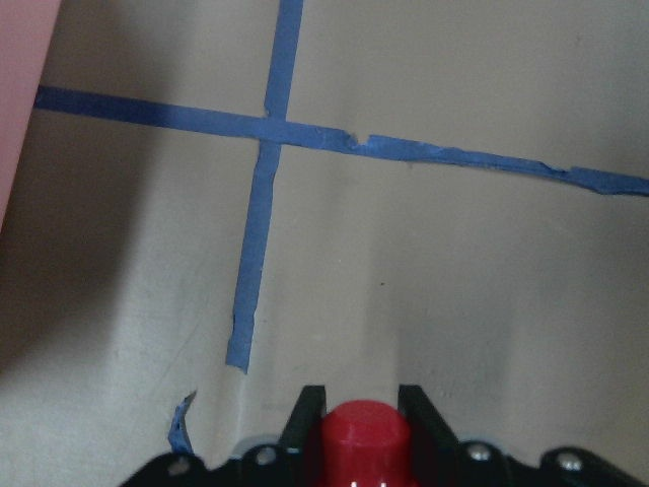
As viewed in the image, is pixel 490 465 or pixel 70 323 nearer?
pixel 490 465

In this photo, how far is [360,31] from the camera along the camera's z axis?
0.660 feet

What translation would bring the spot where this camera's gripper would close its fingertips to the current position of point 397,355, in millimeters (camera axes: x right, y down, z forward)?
(19, -9, 48)

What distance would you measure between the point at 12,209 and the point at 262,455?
16.3 centimetres

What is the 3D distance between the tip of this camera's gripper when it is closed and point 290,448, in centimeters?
5.1

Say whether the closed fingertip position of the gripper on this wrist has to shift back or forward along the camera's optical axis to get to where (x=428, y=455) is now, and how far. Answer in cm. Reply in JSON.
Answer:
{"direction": "back", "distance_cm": 3.9}

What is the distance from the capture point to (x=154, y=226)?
203mm

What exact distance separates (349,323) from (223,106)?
4.29 inches

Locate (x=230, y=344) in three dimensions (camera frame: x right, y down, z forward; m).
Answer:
(-0.044, 0.046, 0.206)

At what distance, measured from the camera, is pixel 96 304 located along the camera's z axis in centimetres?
20.4

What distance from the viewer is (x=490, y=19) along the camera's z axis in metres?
0.202

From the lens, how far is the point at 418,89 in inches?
7.99

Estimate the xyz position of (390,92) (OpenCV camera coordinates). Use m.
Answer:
(0.026, -0.064, 0.203)

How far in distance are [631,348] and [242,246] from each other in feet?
0.589

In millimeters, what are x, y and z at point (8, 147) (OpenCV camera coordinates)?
(-129, -37, 186)

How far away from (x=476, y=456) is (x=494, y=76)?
0.517 feet

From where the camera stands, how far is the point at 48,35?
0.193m

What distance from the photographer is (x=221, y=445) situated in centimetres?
20.8

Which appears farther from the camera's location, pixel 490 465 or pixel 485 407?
pixel 485 407

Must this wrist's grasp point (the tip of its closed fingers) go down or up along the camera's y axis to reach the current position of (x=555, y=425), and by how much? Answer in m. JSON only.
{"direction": "down", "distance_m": 0.024}

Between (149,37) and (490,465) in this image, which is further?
(149,37)

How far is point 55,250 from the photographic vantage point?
20.3 cm

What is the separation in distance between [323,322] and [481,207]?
85mm

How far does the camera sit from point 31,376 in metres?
0.205

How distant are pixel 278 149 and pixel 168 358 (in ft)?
0.339
